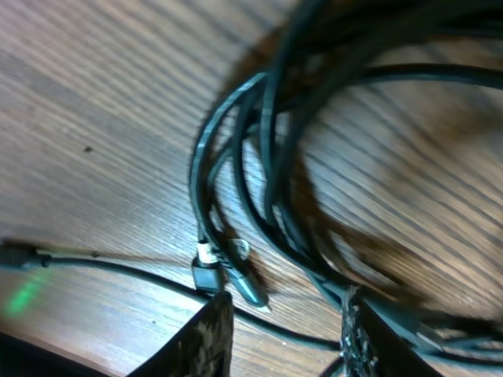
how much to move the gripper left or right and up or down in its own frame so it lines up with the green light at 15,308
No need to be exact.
left by 20 cm, down by 12 cm
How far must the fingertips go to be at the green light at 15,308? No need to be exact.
26 cm
